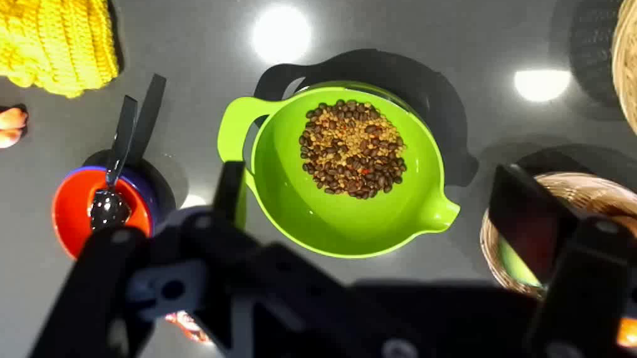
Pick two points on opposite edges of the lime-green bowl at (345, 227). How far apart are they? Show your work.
Physical size ≈ 18.3 cm
Edges: (326, 86), (349, 258)
Size in pixels = √((349 − 326)² + (258 − 86)²) = 174 px
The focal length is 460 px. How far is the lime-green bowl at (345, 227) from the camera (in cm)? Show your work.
Distance = focal length × physical size / size in pixels = 460 × 18.3 / 174 = 48.4 cm
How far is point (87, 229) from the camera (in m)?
0.626
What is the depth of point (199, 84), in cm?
54.0
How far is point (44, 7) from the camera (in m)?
0.496
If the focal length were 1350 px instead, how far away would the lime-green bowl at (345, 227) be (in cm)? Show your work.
Distance = focal length × physical size / size in pixels = 1350 × 18.3 / 174 = 142.0 cm
